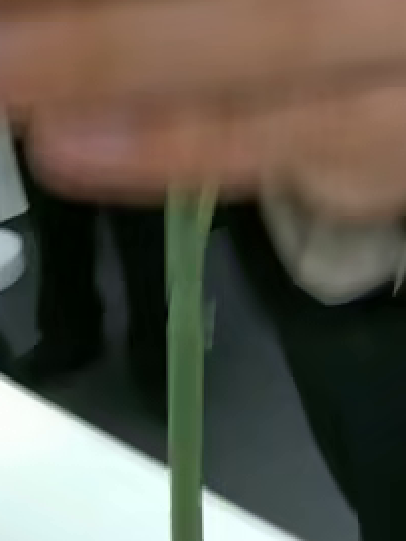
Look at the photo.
So how far away from us is the surface at <31, 334> in this picture? I need it in meters. Format: JSON
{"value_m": 2.22}
Find the depth of the surface at <154, 356>. I need it in meters. Format: JSON
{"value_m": 1.81}
Is the surface at <25, 303> out past 2 m from the camera? Format: JSON
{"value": true}
